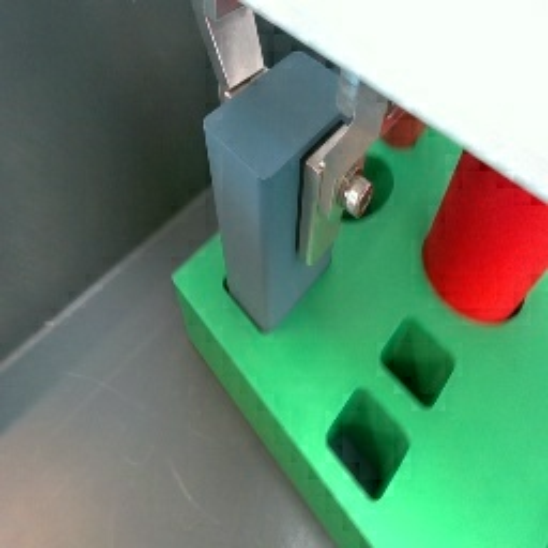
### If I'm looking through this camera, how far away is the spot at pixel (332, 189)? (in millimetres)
110

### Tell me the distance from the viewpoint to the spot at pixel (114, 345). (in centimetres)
21.1

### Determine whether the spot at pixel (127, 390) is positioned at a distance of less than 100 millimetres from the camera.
No

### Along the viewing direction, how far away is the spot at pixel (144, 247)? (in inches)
9.7

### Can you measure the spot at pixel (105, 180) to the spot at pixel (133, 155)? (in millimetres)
23

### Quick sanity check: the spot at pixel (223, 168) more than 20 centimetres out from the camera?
No

